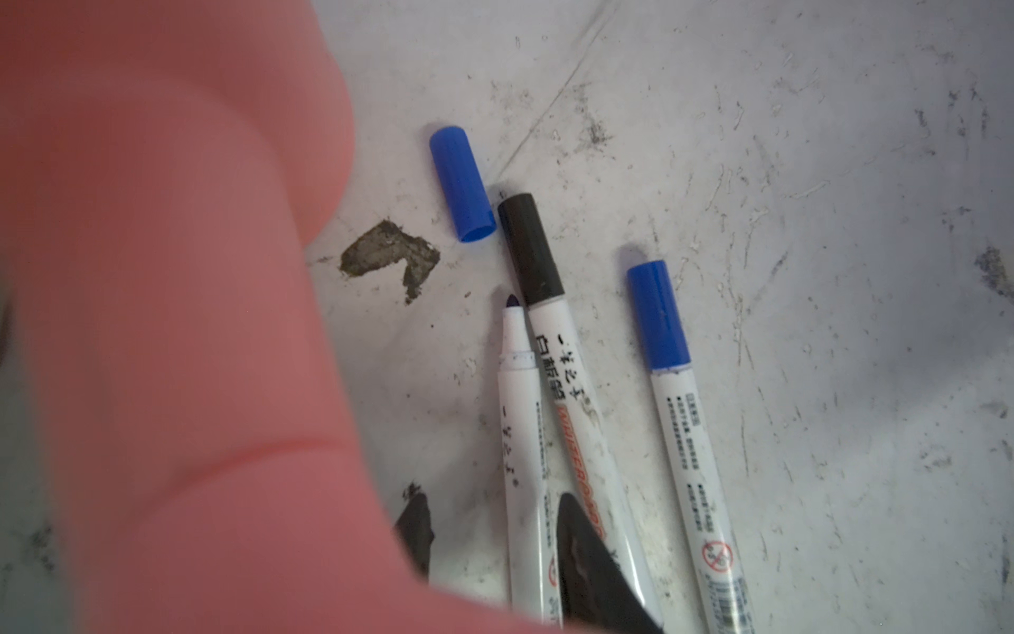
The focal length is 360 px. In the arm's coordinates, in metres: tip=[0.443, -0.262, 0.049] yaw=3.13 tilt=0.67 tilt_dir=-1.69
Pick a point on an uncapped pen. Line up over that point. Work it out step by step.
Uncapped pen: at (518, 418)
Where the gripper would land: (487, 492)
Offset right in the image ~ 0.009 m
Offset up in the image ~ 0.023 m
Image right, in the arm's axes = (cos(yaw), sin(yaw)) = (cos(3.13), sin(3.13)) = (-1.000, 0.012)
Image up, in the arm's axes = (-sin(yaw), cos(yaw)) = (-0.012, -1.000)
Move = offset right * image right + offset up * image up = 0.009 * (-1.000, 0.012) + 0.023 * (-0.012, -1.000) = (-0.009, -0.023) m
New position = tip + move = (0.443, -0.262) + (-0.009, -0.023) = (0.434, -0.285) m
Length of the move = sqrt((-0.009)**2 + (-0.023)**2) = 0.025 m
Lined up before moving (within 0.02 m)? 0.025 >= 0.02, so no
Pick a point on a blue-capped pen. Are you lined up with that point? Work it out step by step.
Blue-capped pen: at (683, 439)
Where the gripper would land: (487, 492)
Offset right in the image ~ 0.063 m
Offset up in the image ~ 0.016 m
Image right, in the arm's axes = (cos(yaw), sin(yaw)) = (cos(3.13), sin(3.13)) = (-1.000, 0.012)
Image up, in the arm's axes = (-sin(yaw), cos(yaw)) = (-0.012, -1.000)
Move = offset right * image right + offset up * image up = 0.063 * (-1.000, 0.012) + 0.016 * (-0.012, -1.000) = (-0.063, -0.015) m
New position = tip + move = (0.443, -0.262) + (-0.063, -0.015) = (0.380, -0.277) m
Length of the move = sqrt((-0.063)**2 + (-0.015)**2) = 0.065 m
Lined up (within 0.02 m)? 0.065 >= 0.02, so no
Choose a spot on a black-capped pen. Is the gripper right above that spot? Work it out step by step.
Black-capped pen: at (569, 384)
Where the gripper would land: (487, 492)
Offset right in the image ~ 0.025 m
Offset up in the image ~ 0.032 m
Image right, in the arm's axes = (cos(yaw), sin(yaw)) = (cos(3.13), sin(3.13)) = (-1.000, 0.012)
Image up, in the arm's axes = (-sin(yaw), cos(yaw)) = (-0.012, -1.000)
Move = offset right * image right + offset up * image up = 0.025 * (-1.000, 0.012) + 0.032 * (-0.012, -1.000) = (-0.025, -0.032) m
New position = tip + move = (0.443, -0.262) + (-0.025, -0.032) = (0.418, -0.294) m
Length of the move = sqrt((-0.025)**2 + (-0.032)**2) = 0.041 m
Lined up (within 0.02 m)? 0.041 >= 0.02, so no
